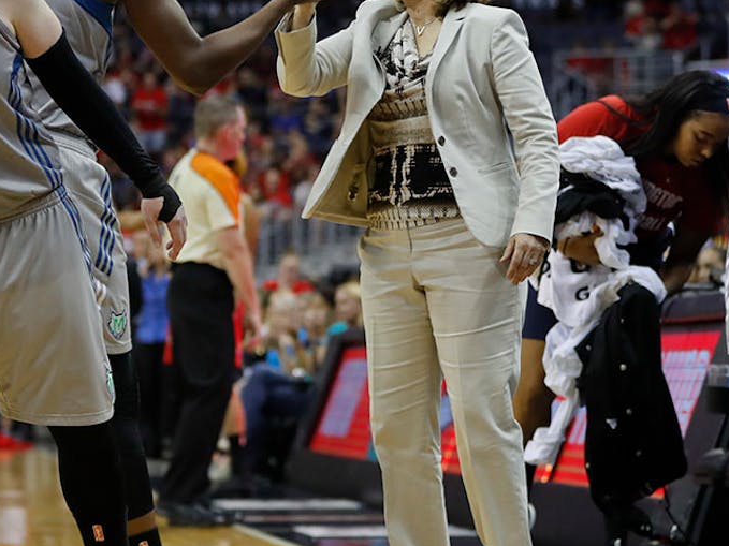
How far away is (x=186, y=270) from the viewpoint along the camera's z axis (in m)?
8.28

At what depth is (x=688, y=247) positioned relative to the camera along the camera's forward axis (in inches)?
234

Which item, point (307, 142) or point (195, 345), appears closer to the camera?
point (195, 345)

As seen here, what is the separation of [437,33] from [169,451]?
30.8ft

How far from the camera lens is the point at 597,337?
228 inches

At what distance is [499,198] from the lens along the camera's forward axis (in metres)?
4.61

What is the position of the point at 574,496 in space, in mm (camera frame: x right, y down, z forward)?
(871, 922, 6975)

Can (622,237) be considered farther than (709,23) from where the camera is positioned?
No

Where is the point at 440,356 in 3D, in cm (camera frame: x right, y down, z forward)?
(21, 23, 466)

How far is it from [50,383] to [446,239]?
1.24 m

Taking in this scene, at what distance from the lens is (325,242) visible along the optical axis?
821 inches

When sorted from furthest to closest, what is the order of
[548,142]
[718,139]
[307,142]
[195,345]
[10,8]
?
[307,142] > [195,345] > [718,139] > [548,142] > [10,8]

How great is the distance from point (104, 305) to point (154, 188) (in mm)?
625

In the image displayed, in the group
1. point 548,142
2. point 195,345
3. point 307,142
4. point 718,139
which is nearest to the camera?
point 548,142

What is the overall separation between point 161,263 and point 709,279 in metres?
4.75

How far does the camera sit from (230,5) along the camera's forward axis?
28139 mm

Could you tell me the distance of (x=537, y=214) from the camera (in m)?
4.47

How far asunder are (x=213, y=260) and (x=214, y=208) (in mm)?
268

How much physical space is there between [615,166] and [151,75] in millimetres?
20878

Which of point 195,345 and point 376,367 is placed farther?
point 195,345

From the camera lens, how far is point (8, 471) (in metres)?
11.9

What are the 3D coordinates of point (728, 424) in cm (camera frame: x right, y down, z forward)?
(130, 54, 601)

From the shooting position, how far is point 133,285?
1142 cm
